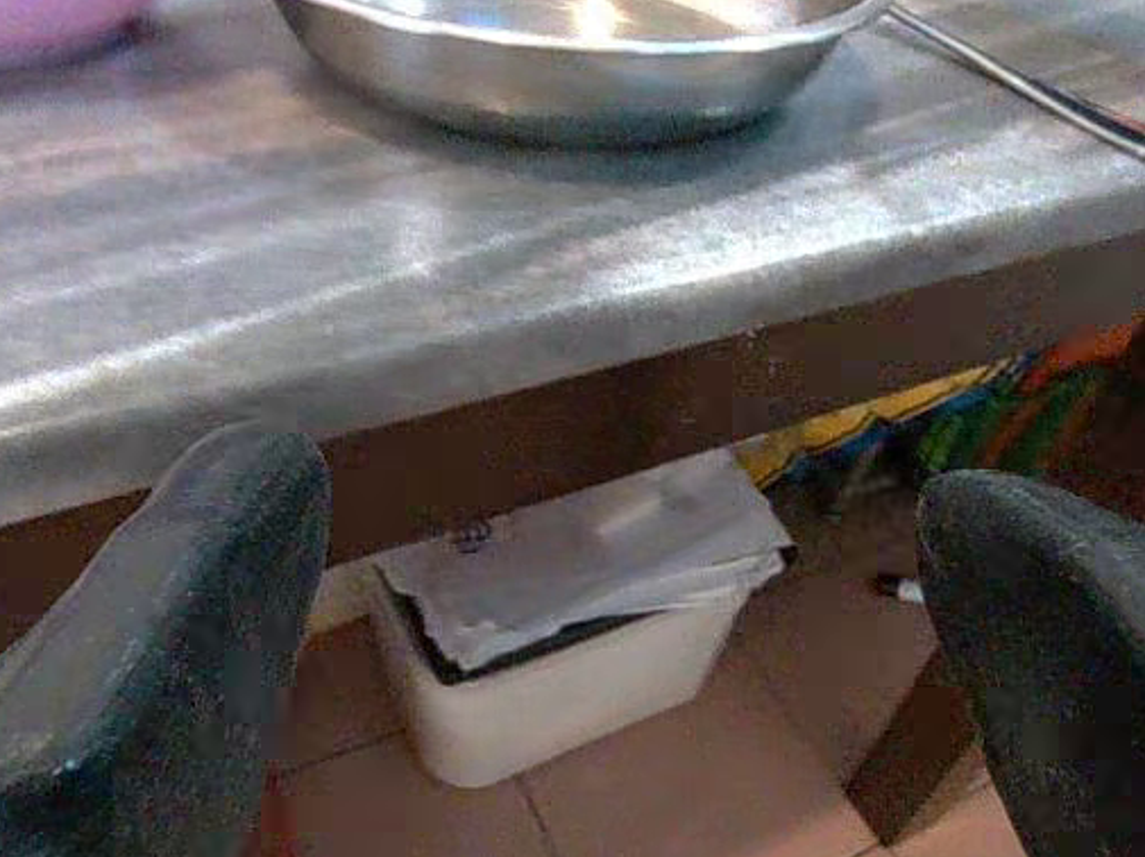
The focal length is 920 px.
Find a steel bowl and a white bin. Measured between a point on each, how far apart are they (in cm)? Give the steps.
Steel bowl: at (547, 14), depth ≈ 25.3 cm
White bin: at (538, 726), depth ≈ 81.1 cm
Offset across the image ≈ 37.4 cm
Depth offset = 81.1 - 25.3 = 55.8 cm
Total distance = √(offset across the image² + depth offset²) = √(37.4² + 55.8²) = 67.2 cm
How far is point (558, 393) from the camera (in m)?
0.176
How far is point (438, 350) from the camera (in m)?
0.159
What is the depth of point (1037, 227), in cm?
21.3
